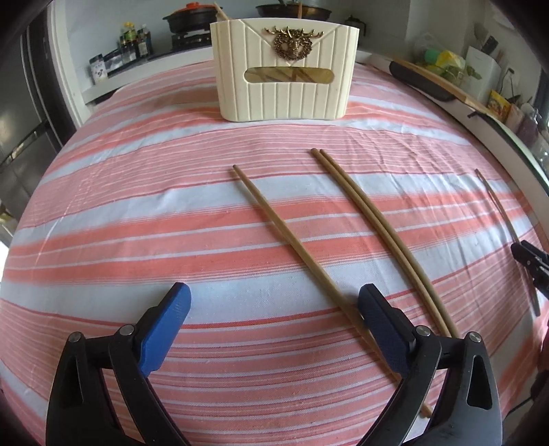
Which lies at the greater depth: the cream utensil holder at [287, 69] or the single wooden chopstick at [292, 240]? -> The cream utensil holder sits farther back.
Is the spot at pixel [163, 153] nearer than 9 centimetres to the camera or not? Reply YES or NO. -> NO
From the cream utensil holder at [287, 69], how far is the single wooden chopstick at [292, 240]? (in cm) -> That's roughly 17.6 centimetres.
